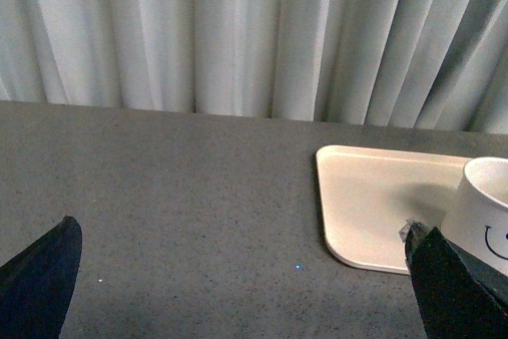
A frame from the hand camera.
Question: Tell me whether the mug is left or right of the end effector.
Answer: right

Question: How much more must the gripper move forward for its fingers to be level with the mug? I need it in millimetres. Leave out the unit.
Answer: 210

